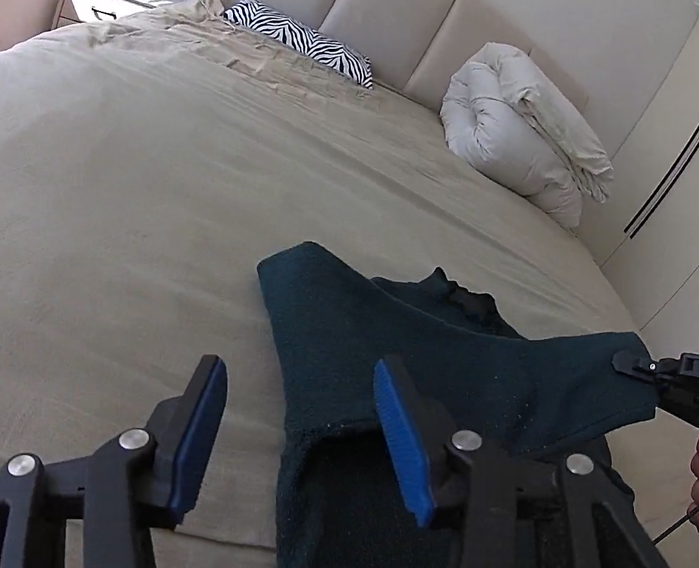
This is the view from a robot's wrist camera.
<question>closest to cam between pixel 207,293 and pixel 137,31?</question>
<answer>Pixel 207,293 is nearer the lens.</answer>
<question>closest to cam between pixel 114,280 and pixel 274,103?</question>
<answer>Pixel 114,280 is nearer the lens.</answer>
<question>closest to cam between pixel 535,117 and pixel 215,81?</question>
<answer>Pixel 215,81 is nearer the lens.</answer>
<question>How much is the distance from pixel 114,280 to pixel 207,293?</question>
<answer>6.1 centimeters or so.</answer>
<question>What's the depth to pixel 512,201?</question>
<answer>Roughly 105.5 centimeters from the viewpoint.</answer>
<question>need distance pixel 215,81 to pixel 274,103</question>
<answer>Best guess: 10.5 centimeters.</answer>
<question>Distance of pixel 137,31 relative to pixel 512,201?</question>
<answer>Somewhere around 101.3 centimeters.</answer>
